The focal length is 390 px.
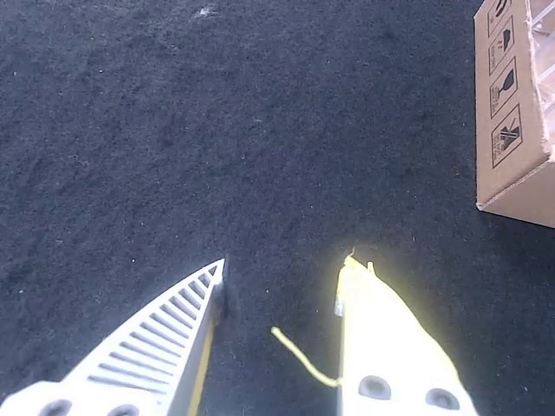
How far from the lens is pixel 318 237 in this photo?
18.7cm

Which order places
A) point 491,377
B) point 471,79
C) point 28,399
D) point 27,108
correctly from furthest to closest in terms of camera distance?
point 471,79, point 27,108, point 491,377, point 28,399

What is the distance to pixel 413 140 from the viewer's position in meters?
0.217

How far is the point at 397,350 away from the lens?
0.090m

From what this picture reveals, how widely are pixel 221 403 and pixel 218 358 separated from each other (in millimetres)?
16

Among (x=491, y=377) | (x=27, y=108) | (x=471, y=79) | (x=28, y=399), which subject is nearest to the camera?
(x=28, y=399)

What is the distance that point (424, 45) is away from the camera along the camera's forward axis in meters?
0.250

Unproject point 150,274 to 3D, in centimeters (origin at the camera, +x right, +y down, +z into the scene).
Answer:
(-5.1, 3.1, 17.2)

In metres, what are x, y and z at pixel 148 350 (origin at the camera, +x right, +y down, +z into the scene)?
(-0.026, 0.032, 0.085)

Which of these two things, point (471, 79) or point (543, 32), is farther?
point (471, 79)

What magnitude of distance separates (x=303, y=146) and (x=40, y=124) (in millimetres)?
135

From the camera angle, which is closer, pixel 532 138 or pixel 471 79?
pixel 532 138

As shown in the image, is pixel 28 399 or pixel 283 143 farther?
pixel 283 143

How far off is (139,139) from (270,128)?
0.068 metres

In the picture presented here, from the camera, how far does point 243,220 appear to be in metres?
0.187

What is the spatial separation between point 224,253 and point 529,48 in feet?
0.565

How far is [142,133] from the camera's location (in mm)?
204

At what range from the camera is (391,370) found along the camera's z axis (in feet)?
0.275

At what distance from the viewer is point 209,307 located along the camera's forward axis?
0.104m

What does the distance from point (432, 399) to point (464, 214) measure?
142 millimetres

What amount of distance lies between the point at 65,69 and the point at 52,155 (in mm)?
56

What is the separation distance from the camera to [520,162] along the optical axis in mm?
173

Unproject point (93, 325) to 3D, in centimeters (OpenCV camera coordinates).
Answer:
(-7.1, 5.0, 16.1)
